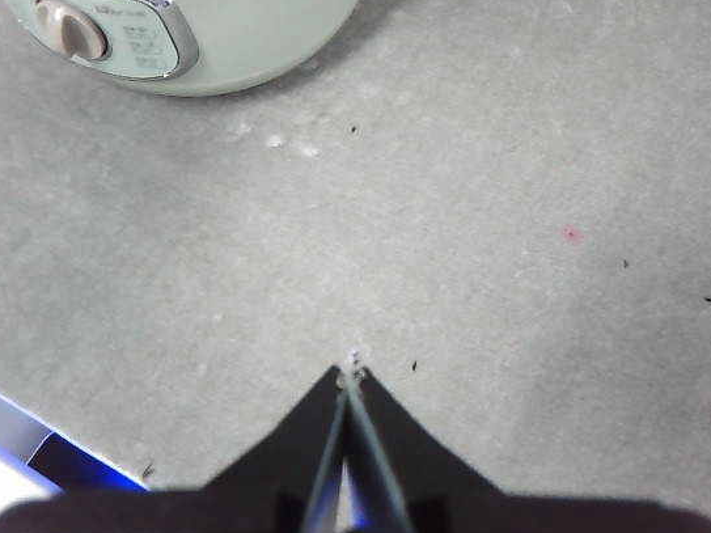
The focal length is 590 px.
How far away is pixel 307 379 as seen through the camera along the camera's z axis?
34.8 centimetres

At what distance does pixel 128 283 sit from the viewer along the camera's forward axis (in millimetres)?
366

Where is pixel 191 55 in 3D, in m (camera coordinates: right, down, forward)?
(-0.093, -0.120, 0.337)

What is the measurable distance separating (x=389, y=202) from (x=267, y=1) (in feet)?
0.454

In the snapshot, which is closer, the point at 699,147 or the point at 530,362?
the point at 530,362

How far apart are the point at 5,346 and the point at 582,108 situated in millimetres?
398

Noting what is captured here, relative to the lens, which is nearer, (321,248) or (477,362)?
(477,362)

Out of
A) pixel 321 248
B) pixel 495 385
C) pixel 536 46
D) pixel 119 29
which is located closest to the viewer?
pixel 119 29

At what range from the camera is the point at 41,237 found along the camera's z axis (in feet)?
1.228

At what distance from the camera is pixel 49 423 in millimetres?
339

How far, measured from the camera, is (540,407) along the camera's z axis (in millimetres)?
342

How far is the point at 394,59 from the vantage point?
418 millimetres

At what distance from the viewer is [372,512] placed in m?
0.096

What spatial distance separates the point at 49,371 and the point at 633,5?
464 millimetres

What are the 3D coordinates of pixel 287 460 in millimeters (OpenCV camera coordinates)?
(-10, 28, 87)

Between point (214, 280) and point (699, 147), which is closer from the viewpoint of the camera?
point (214, 280)

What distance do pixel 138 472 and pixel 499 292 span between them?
0.235m

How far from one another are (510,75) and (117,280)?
0.972 ft

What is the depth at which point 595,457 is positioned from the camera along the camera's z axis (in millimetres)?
334

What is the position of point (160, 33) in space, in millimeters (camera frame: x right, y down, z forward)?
(-104, -125, 316)

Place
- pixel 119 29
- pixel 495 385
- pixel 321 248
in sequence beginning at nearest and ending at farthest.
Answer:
pixel 119 29, pixel 495 385, pixel 321 248

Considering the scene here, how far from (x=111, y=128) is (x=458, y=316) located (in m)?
0.262

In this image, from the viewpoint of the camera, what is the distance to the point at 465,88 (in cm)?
41.0
